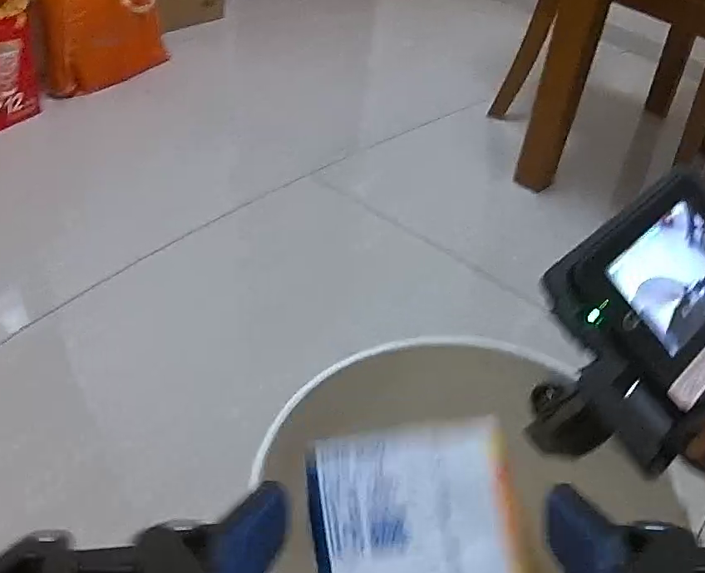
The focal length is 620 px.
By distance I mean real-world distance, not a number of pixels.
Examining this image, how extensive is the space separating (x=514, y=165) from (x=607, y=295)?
0.845m

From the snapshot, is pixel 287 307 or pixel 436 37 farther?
pixel 436 37

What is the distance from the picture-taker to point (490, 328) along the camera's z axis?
698mm

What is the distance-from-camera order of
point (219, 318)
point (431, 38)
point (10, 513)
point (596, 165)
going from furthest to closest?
point (431, 38), point (596, 165), point (219, 318), point (10, 513)

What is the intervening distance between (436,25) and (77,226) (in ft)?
3.800

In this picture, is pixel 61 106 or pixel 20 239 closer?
pixel 20 239

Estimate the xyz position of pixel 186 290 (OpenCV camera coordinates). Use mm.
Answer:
(-203, 3, 726)

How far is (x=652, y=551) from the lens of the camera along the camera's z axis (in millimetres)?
79

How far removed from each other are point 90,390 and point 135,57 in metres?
0.870

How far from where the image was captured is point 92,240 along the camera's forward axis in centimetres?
79.7

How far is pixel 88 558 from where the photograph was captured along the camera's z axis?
84mm

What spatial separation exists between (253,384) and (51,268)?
355mm

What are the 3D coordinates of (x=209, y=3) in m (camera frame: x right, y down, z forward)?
(-0.398, -0.765, 1.496)

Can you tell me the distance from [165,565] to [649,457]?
6.28 inches

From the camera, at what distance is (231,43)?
1393 millimetres

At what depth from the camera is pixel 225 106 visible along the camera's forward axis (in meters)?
1.115

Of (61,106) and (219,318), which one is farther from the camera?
(61,106)

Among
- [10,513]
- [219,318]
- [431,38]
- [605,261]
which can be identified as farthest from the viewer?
[431,38]

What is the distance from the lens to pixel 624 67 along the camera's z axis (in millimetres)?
1481

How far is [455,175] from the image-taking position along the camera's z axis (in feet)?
3.111

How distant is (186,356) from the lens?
650 mm

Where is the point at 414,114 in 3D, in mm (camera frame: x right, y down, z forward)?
(110, -323, 1108)

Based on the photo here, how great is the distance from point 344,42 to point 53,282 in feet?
3.159
